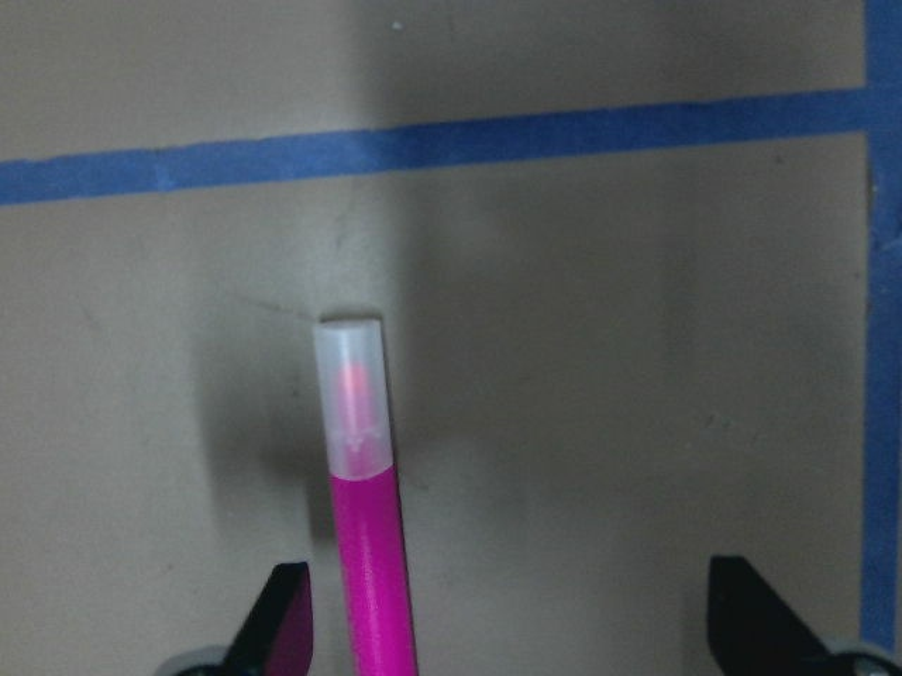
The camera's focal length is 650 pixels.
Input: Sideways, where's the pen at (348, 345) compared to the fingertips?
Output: 1.5 inches left
